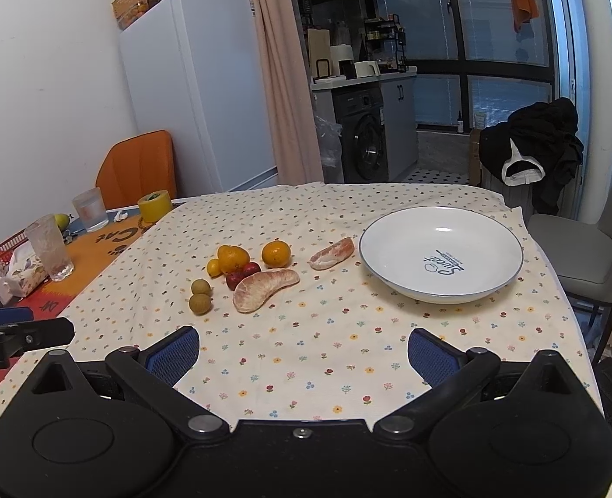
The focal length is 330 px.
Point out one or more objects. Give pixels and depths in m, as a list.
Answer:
- large peeled pink pomelo segment [264,289]: 0.399 m
- cream floral tablecloth [315,357]: 0.310 m

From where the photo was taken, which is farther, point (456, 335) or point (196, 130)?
point (196, 130)

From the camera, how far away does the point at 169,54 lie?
101.7 cm

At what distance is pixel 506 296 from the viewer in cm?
32.6

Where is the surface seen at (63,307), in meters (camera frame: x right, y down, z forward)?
(-0.422, 0.101, 0.448)

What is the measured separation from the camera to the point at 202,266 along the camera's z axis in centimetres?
49.1

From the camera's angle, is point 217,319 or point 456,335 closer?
point 456,335

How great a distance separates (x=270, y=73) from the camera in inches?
49.53

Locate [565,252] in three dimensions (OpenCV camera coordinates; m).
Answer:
(0.862, 0.008, 0.833)

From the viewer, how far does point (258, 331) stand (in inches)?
13.91

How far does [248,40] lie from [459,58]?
199.9 cm

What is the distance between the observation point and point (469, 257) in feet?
1.292

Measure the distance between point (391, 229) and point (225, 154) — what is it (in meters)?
0.940

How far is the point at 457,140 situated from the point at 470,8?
121.3 centimetres

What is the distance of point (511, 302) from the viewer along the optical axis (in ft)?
1.036

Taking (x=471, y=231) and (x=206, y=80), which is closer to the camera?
(x=471, y=231)

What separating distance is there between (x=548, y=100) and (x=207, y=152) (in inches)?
102.30

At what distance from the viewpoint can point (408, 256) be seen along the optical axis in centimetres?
42.0
